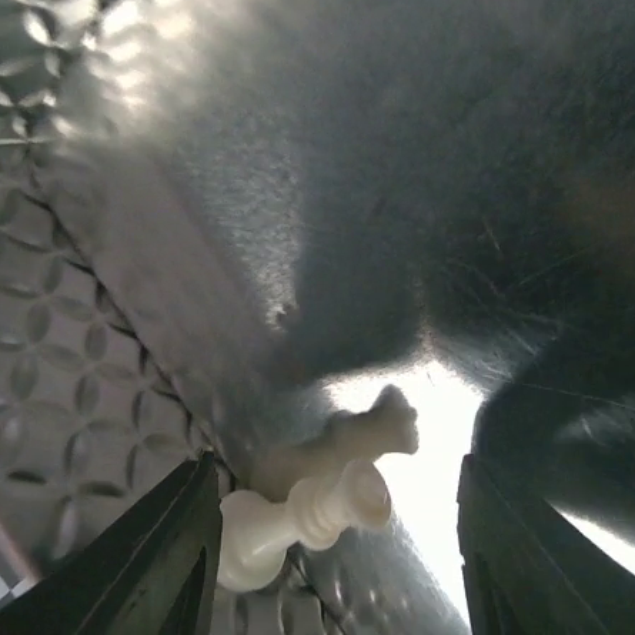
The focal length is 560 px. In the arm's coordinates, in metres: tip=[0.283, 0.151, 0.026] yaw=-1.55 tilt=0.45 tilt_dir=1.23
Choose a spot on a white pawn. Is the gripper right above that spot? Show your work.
White pawn: at (348, 498)
Going straight down, the gripper lands at: (338, 488)
Gap right in the picture: about 0.002 m
Gap up in the picture: about 0.000 m
Picture right, in the arm's axes = (cos(yaw), sin(yaw)) = (cos(-1.55), sin(-1.55)) = (0.021, -1.000)
Picture up, in the arm's axes = (-sin(yaw), cos(yaw)) = (1.000, 0.021)
Move = gap right * picture right + gap up * picture up = 0.002 * (0.021, -1.000) + 0.000 * (1.000, 0.021) = (0.000, -0.002) m
New position = tip + move = (0.283, 0.151) + (0.000, -0.002) = (0.283, 0.149) m
Distance to move = sqrt(0.000^2 + (-0.002)^2) = 0.002 m
Lined up (within 0.02 m)? 0.002 < 0.02, so yes
